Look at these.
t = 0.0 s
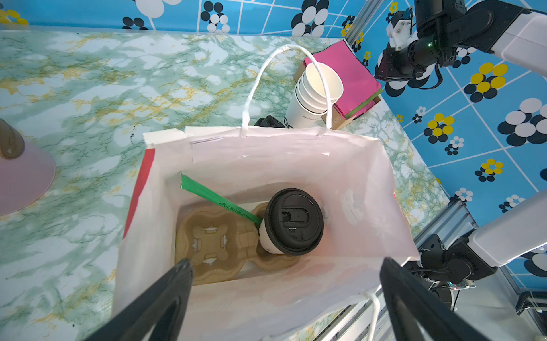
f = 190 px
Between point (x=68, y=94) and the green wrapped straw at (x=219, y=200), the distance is 0.364 m.
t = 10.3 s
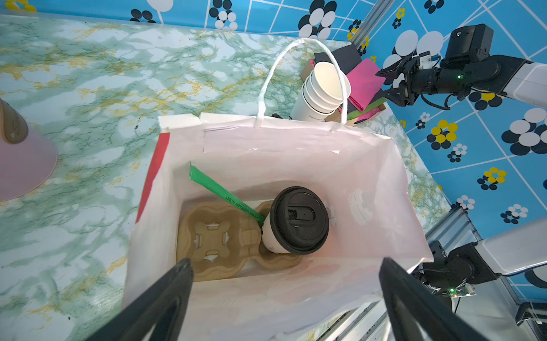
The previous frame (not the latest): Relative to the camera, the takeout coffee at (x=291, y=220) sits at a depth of 0.257 m.
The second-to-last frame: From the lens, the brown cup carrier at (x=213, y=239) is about 0.335 m away.
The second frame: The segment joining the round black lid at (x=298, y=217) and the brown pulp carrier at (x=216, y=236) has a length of 0.165 m.
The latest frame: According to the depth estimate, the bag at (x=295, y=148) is 0.202 m from the camera.
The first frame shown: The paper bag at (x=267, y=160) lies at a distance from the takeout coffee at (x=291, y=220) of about 0.095 m.
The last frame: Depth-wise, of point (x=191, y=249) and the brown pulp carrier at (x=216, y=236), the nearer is point (x=191, y=249).
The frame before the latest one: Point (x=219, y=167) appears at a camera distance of 0.197 m.
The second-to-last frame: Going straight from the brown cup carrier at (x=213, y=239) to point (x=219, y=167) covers 0.196 m.
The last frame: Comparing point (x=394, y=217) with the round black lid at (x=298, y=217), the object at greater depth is the round black lid at (x=298, y=217).
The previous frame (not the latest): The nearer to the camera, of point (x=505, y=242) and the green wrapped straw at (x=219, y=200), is the green wrapped straw at (x=219, y=200).
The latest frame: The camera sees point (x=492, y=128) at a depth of 0.561 m.
